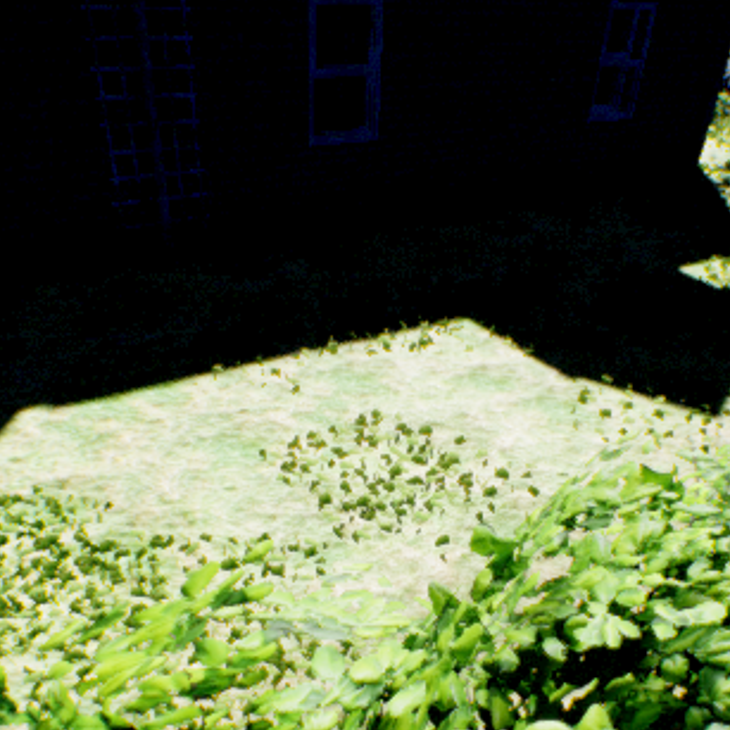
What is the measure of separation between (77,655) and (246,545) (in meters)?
1.31

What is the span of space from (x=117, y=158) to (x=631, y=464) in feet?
26.7

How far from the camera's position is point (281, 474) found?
573 cm

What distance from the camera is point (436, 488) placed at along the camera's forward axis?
5.71 m

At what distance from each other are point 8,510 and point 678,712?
4.54 meters

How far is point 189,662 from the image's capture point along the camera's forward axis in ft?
13.5

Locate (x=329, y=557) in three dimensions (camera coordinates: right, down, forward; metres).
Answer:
(-0.24, 1.32, 4.99)

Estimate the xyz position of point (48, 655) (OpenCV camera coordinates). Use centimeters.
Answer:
(-180, 166, 417)

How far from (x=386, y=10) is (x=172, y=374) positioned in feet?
18.8

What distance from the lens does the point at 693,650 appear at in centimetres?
175

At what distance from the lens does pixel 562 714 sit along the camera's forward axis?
1.76 meters

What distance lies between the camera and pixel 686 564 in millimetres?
2215

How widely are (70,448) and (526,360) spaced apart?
4373 mm

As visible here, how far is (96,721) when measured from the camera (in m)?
1.50

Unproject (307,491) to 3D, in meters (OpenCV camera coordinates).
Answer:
(-0.43, 0.98, 5.67)

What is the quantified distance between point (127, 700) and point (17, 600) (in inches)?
42.1

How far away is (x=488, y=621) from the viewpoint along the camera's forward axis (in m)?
1.80

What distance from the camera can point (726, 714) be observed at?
5.29ft
